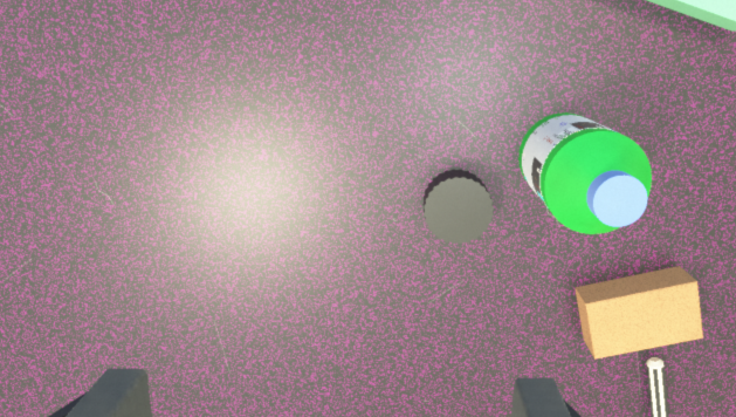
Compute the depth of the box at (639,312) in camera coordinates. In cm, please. 44.2 cm
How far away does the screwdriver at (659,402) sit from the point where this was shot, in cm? 48.3 cm
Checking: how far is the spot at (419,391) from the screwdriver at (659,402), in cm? 20.7 cm
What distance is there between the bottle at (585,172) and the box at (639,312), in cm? 17.1 cm
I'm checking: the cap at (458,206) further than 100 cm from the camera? No
